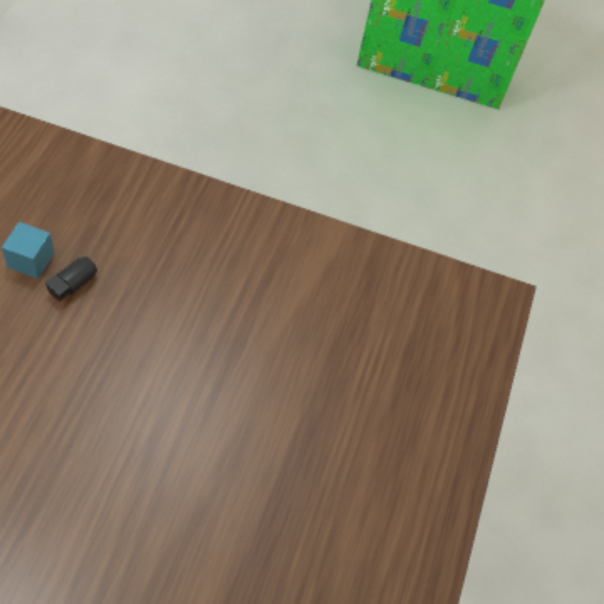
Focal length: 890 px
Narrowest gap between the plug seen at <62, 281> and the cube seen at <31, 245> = 17 mm
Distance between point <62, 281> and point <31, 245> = 42 mm
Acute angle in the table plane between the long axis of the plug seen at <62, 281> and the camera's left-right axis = 50 deg
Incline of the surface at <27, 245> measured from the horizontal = 1 deg
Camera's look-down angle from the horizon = 57 deg
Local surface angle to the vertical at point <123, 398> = 90 deg
